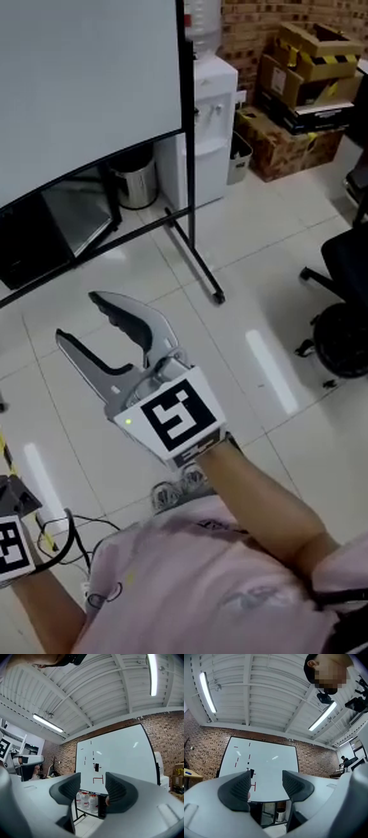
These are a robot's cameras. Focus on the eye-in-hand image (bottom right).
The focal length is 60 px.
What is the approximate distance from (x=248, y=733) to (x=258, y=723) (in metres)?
0.62

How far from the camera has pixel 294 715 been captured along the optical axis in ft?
5.61

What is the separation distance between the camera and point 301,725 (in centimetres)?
220.2

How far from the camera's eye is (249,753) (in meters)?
0.73

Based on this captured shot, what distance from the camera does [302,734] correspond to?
2704mm

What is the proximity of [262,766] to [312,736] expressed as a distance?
3.22 m

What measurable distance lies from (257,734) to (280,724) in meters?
1.01

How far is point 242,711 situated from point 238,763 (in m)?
1.74

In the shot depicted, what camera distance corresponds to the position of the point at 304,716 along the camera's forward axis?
5.932 ft

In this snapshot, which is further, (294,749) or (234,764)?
(294,749)

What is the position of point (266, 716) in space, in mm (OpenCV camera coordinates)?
(-310, -1018, 1778)

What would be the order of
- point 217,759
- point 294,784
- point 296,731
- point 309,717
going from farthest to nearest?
1. point 296,731
2. point 309,717
3. point 217,759
4. point 294,784

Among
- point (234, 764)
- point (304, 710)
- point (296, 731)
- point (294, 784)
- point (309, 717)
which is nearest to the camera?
point (294, 784)

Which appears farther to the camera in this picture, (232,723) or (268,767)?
(232,723)

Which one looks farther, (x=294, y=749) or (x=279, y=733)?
(x=279, y=733)

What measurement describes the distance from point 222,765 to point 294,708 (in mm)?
2224

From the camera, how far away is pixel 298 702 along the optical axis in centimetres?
137.9

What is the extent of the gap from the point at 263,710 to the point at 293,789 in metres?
1.95

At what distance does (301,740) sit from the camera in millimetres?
2423

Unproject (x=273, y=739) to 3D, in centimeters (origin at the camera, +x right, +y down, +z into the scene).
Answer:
(-9.9, -22.9, 190.4)

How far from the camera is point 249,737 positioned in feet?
5.30

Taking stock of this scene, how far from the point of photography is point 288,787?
0.08 m

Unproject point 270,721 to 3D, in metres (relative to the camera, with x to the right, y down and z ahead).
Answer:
(-0.202, -0.926, 1.965)
